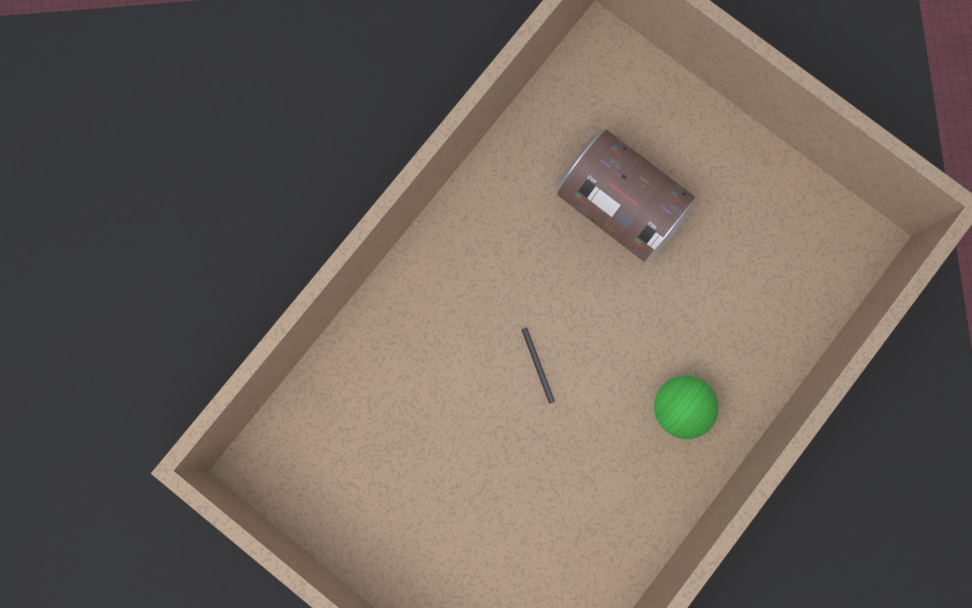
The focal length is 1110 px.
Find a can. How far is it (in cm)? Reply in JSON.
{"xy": [625, 195], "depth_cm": 96.8}
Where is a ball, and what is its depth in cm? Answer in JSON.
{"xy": [686, 406], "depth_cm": 95.8}
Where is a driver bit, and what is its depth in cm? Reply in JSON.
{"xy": [538, 365], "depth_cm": 101.3}
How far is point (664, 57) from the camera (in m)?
1.063
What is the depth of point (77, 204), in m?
1.042
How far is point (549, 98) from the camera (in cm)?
105.7
